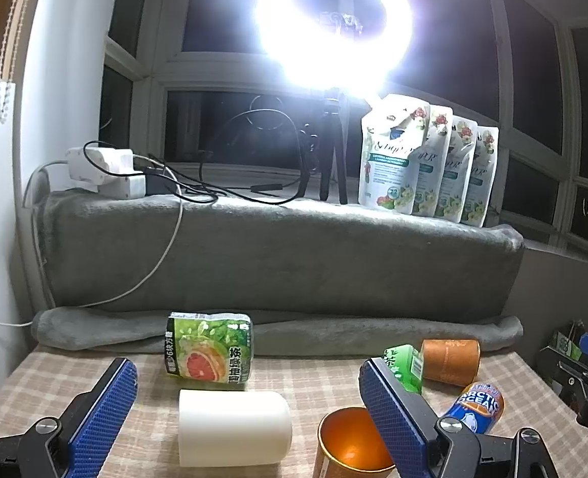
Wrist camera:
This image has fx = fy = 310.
- Can you see whether the point at (253, 205) or the point at (218, 341) is farther from the camera?
= point at (253, 205)
- farther from camera: the grapefruit-print can or the point at (488, 123)?
= point at (488, 123)
- At which pixel can you see the white cup, and how far away, in cm?
= (234, 428), 21.5 cm
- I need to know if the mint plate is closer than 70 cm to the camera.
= Not in this picture
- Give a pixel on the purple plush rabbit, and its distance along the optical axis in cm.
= No purple plush rabbit in this image
